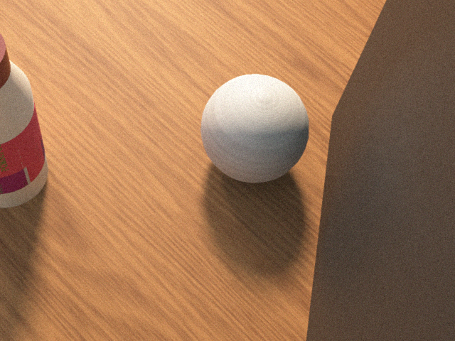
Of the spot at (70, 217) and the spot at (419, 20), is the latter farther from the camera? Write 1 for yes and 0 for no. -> 0
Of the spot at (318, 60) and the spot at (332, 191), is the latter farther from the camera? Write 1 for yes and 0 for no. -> 0
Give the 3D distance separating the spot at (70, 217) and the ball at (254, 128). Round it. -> 11 cm
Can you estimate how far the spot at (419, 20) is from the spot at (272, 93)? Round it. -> 9 cm
